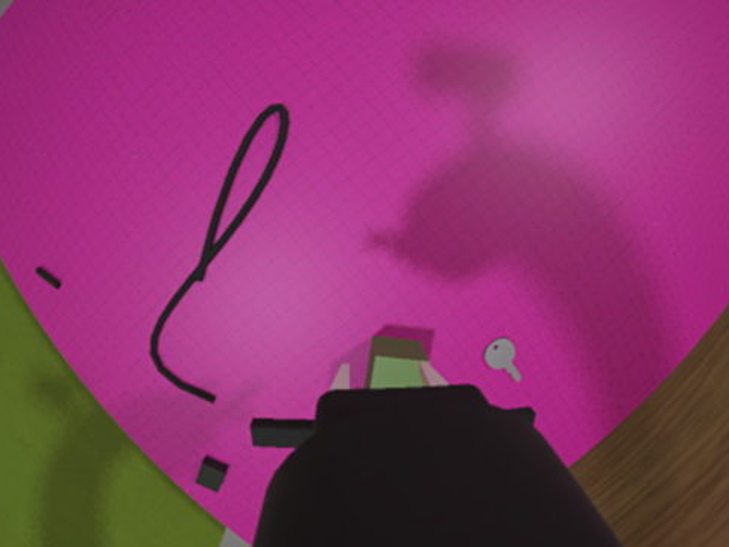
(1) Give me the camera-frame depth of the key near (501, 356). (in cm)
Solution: Its depth is about 28.8 centimetres.
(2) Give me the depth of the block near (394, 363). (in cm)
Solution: Its depth is about 24.5 centimetres.
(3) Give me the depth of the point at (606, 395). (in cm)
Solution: Its depth is about 30.3 centimetres.
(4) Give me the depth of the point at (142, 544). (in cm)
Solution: Its depth is about 45.8 centimetres.
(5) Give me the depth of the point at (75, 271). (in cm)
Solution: Its depth is about 26.6 centimetres.
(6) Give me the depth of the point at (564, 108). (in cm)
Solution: Its depth is about 25.9 centimetres.
